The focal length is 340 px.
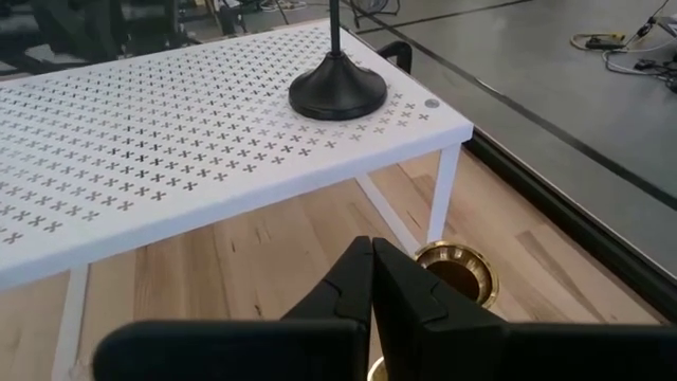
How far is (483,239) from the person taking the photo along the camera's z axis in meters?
0.336

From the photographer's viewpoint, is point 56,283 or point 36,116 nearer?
point 36,116

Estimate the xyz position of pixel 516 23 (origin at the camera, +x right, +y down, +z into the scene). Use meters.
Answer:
(1.588, -1.520, 3.050)

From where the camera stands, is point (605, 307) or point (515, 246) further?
point (515, 246)

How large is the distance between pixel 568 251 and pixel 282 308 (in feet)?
0.883

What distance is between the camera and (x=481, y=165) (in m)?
0.417

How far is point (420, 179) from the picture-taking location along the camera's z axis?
1.320 ft

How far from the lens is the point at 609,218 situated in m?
1.416

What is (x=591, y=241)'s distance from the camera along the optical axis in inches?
12.42

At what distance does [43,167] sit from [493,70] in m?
2.687

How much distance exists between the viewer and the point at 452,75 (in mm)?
2369

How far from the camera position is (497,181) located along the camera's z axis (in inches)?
15.56

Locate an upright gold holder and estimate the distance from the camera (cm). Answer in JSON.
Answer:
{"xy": [457, 269], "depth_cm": 13.9}

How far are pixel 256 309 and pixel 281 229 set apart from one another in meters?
0.090

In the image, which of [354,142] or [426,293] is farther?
[354,142]

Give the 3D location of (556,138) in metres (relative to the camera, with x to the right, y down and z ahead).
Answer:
(1.160, -0.297, 1.818)

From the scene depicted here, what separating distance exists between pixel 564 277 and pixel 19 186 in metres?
0.397

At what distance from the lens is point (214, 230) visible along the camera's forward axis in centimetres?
35.9
